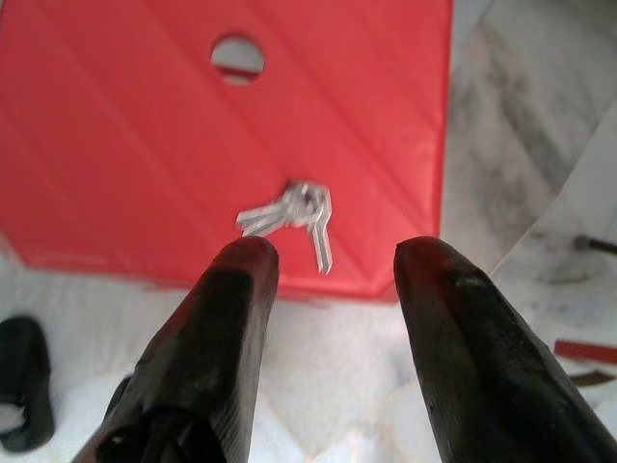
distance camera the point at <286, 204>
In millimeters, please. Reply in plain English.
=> Looks like 203 millimetres.
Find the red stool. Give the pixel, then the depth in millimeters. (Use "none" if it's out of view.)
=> <146, 145>, 197 millimetres
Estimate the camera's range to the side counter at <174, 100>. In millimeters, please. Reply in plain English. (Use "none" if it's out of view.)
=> none
